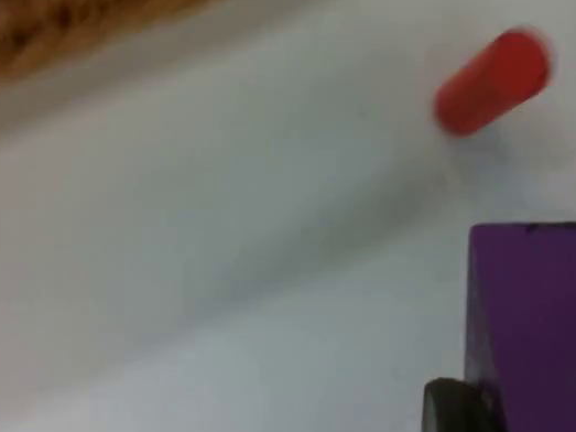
the red cylinder at (493, 82) range from camera:
0.284 m
depth to the purple block at (560, 342):
0.113 m
Euclidean the red cylinder at (493, 82)–the purple block at (560, 342):
0.193 m
